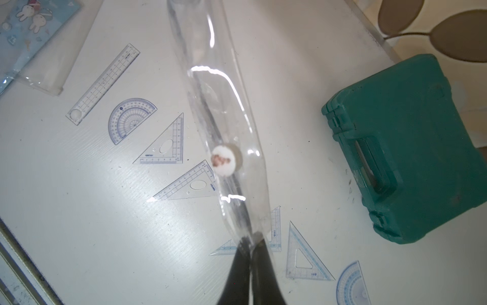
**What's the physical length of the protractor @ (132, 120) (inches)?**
approximately 3.3 inches

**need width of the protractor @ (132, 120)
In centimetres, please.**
approximately 5.0 centimetres

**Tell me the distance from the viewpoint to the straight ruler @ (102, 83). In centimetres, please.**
approximately 30.4 centimetres

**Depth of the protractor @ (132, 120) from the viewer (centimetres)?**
approximately 30.2 centimetres

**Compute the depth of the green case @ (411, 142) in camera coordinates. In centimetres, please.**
approximately 26.4 centimetres

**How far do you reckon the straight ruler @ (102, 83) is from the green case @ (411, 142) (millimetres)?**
approximately 525 millimetres

